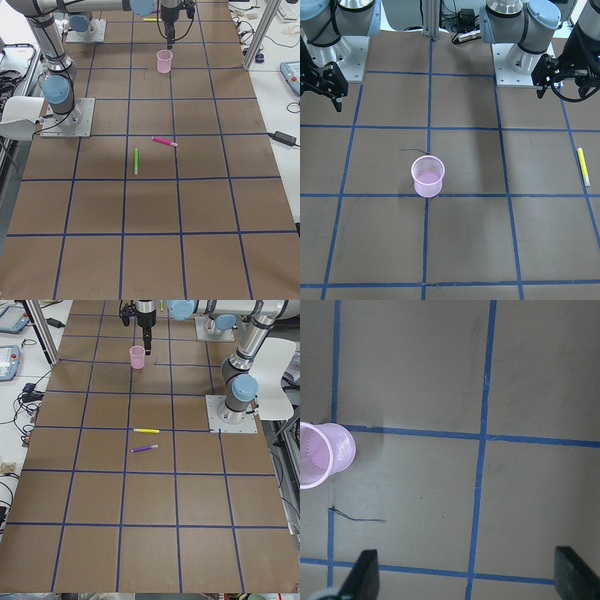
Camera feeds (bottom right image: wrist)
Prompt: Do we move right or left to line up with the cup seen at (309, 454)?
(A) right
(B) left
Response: (B) left

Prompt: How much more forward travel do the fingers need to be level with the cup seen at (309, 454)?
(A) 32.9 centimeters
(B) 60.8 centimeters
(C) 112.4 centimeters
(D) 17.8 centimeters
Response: (A) 32.9 centimeters

